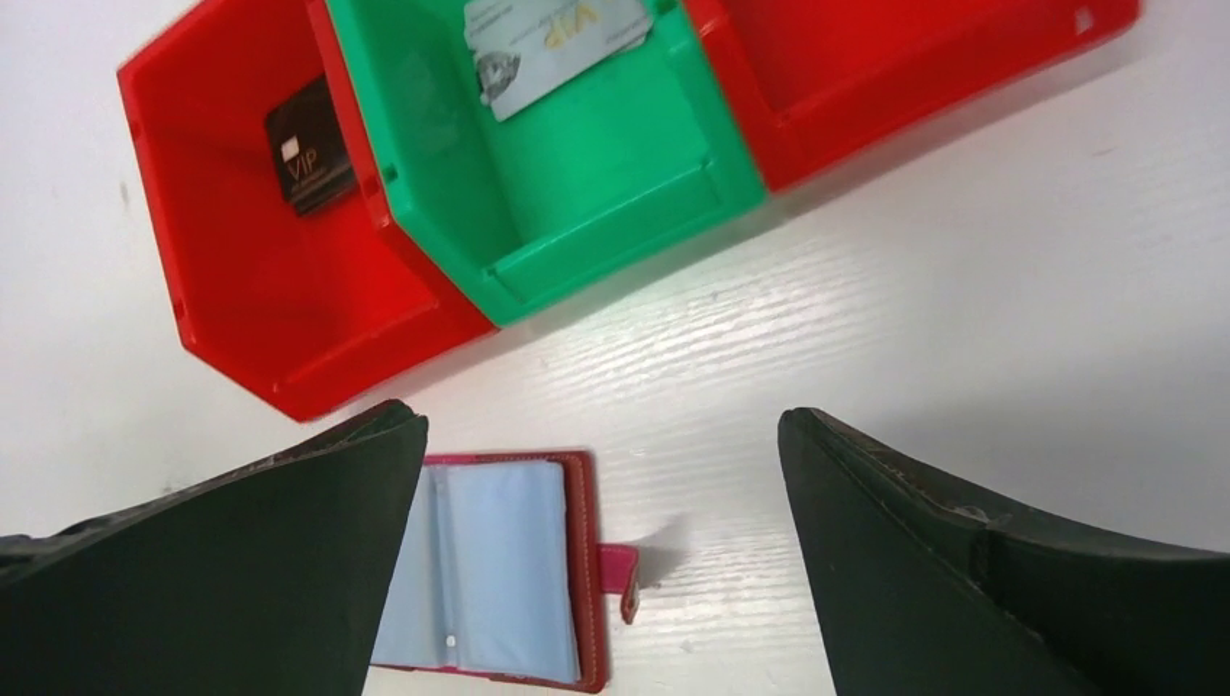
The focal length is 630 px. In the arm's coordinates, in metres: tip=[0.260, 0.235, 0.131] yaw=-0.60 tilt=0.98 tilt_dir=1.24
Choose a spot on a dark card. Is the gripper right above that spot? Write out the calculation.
Dark card: pixel (300, 123)
Spot straight below the gripper: (712, 405)
Error right in the picture ≈ -0.209 m
Error up in the picture ≈ 0.143 m
Picture right, in the arm's axes = (cos(yaw), sin(yaw)) = (cos(-0.60), sin(-0.60)) = (0.825, -0.565)
Picture up, in the arm's axes = (-sin(yaw), cos(yaw)) = (0.565, 0.825)
Move = error right * picture right + error up * picture up = -0.209 * (0.825, -0.565) + 0.143 * (0.565, 0.825) = (-0.092, 0.236) m
New position = tip + move = (0.260, 0.235) + (-0.092, 0.236) = (0.168, 0.471) m
Distance to move = sqrt((-0.092)^2 + 0.236^2) = 0.253 m
Lined up (within 0.02 m)? 0.253 >= 0.02, so no
